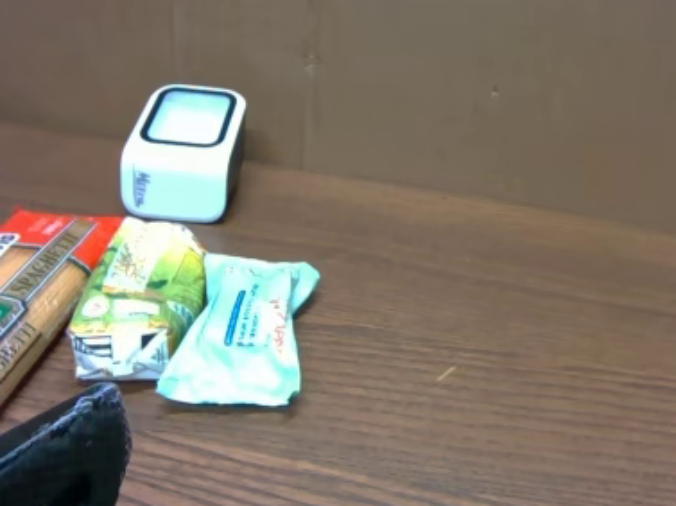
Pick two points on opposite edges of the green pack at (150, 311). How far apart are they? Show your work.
True size ≈ 6.4 cm
Edge pixels: (91, 282), (187, 330)
Apparent size = √((187 − 91)² + (330 − 282)²) = 107 px
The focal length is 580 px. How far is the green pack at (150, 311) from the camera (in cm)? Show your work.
Distance from the camera = focal length × true size ÷ apparent size = 580 × 6.4 ÷ 107 = 34.7 cm
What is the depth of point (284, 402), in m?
0.33
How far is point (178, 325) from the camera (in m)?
0.34
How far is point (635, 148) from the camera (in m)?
0.60
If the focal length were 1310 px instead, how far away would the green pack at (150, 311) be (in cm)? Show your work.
Distance from the camera = focal length × true size ÷ apparent size = 1310 × 6.4 ÷ 107 = 78.4 cm
